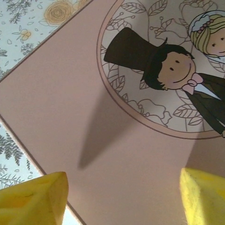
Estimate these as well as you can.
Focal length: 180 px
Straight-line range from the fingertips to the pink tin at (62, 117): 5.1 cm.
